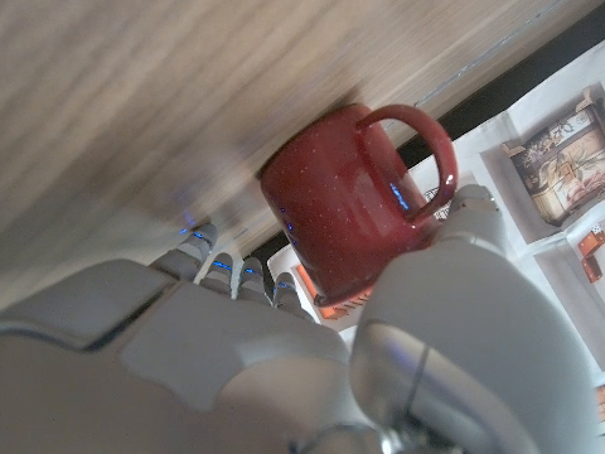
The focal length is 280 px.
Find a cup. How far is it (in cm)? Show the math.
Position in the image: (352, 209)
Edges: (285, 231), (453, 152)
Span in the image = √((453 - 285)² + (231 - 152)²) = 186 px
Physical span ≈ 8.7 cm
Depth = focal length × physical span / span in the image = 280 × 8.7 / 186 = 13.1 cm
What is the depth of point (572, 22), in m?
0.370
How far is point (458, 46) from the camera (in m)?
0.171
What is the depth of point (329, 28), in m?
0.083
